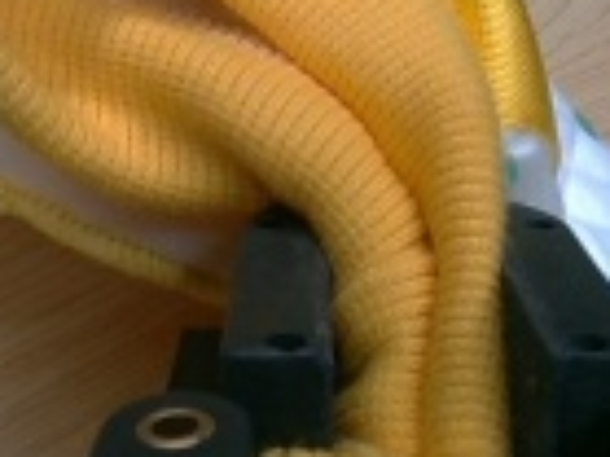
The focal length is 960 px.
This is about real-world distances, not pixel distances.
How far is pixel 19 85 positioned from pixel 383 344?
0.04 m

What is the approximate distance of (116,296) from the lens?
0.18 meters

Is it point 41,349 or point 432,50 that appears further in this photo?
point 41,349

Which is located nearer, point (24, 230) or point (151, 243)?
point (151, 243)

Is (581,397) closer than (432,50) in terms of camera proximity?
Yes

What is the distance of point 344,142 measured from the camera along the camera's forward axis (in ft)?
0.32

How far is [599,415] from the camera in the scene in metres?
0.08

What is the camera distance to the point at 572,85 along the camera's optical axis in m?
0.24

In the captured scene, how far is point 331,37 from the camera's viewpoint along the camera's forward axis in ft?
0.32

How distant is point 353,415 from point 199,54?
39 mm

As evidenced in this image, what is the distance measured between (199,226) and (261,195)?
1.2 cm

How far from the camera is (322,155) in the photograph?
9.7cm

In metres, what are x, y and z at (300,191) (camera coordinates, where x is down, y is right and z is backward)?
(-0.004, 0.000, -0.098)

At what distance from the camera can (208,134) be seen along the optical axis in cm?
10.0

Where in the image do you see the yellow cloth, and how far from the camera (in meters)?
[296, 72], 0.101 meters

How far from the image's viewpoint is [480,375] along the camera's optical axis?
8.9cm

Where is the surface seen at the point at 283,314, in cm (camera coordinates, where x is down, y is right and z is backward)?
(0.8, -0.2, -8.5)

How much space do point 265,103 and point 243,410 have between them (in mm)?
33
